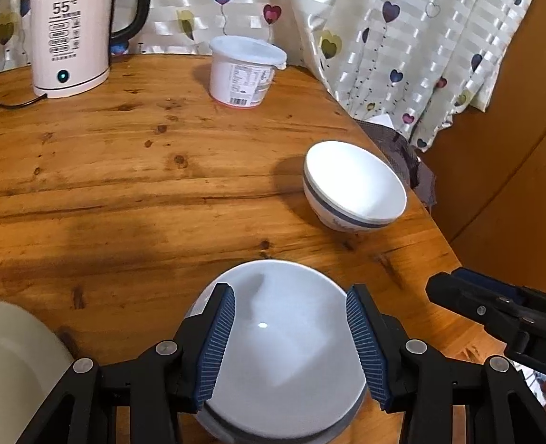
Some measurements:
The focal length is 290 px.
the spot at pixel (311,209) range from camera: 32.4 cm
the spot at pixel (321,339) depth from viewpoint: 19.1 cm
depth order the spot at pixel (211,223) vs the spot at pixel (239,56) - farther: the spot at pixel (239,56)
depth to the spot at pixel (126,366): 7.2 cm
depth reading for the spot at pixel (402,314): 26.4 cm
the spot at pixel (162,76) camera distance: 43.8 cm
